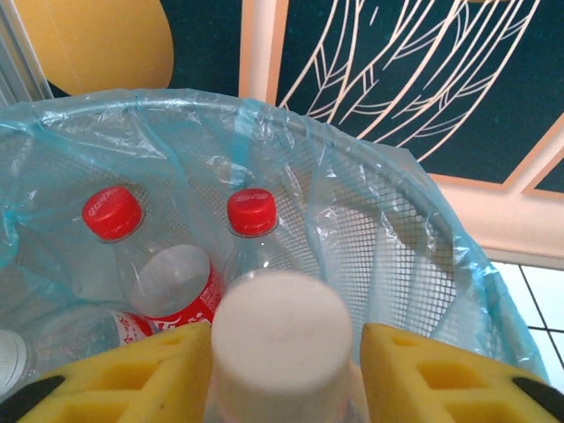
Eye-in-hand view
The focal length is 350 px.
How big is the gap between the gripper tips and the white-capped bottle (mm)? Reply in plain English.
My estimate: 15 mm.
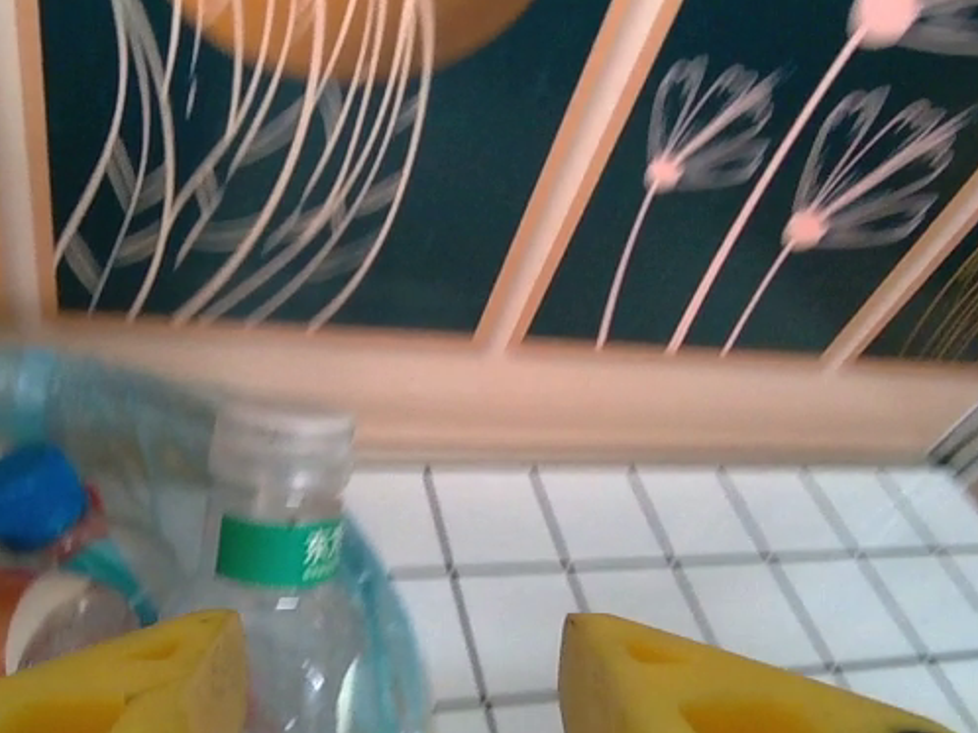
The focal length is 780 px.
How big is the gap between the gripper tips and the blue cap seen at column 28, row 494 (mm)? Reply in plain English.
My estimate: 185 mm.
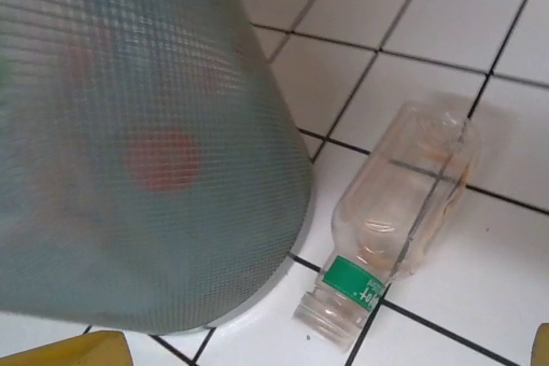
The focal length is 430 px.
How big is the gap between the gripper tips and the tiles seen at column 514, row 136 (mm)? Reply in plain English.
My estimate: 270 mm.
